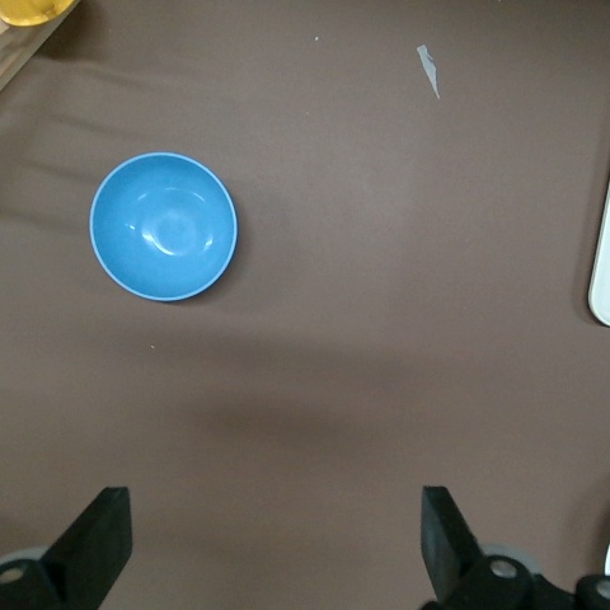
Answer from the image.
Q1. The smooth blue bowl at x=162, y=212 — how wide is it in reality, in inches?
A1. 5 in

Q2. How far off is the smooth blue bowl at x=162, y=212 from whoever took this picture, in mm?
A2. 482 mm

